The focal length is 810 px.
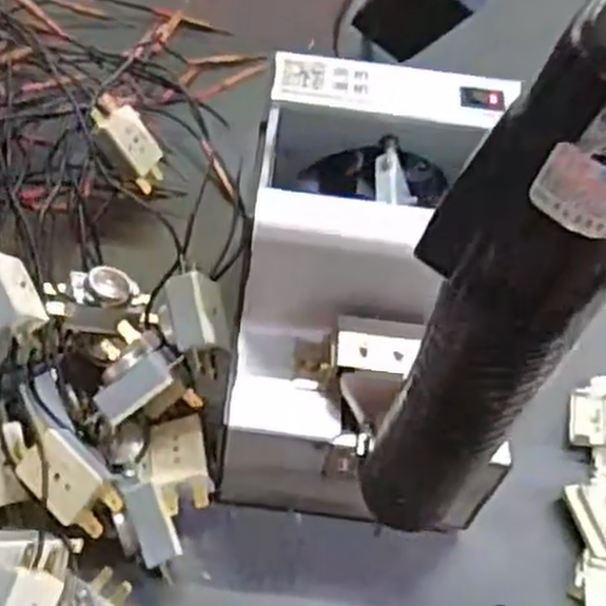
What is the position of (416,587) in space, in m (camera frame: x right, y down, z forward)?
(0.055, 0.139, 0.407)

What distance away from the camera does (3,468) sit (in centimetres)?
37.5

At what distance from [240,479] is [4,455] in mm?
113

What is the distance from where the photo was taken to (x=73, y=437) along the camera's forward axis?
380 millimetres

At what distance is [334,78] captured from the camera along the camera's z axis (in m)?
0.395

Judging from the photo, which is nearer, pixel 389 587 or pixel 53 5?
pixel 389 587

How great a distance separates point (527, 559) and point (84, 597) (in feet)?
0.712

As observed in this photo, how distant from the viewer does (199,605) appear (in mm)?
378

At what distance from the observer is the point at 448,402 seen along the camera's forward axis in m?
0.243

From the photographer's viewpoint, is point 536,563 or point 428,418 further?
point 536,563

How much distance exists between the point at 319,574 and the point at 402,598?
0.041m

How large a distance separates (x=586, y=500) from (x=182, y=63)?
403 mm

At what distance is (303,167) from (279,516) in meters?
0.179

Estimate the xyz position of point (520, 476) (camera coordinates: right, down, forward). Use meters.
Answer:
(0.114, 0.092, 0.446)

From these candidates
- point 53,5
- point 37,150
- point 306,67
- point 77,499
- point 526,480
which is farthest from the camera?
point 53,5

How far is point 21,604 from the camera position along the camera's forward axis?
31.3cm

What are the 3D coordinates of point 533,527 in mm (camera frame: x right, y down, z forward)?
(116, 114, 428)

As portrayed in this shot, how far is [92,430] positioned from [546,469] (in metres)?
0.241

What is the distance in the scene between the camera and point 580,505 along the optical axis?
16.69 inches

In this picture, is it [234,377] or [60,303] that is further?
[60,303]

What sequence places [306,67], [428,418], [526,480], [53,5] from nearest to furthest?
[428,418], [306,67], [526,480], [53,5]

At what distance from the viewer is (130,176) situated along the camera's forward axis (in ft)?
1.573

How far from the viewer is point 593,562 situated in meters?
0.410
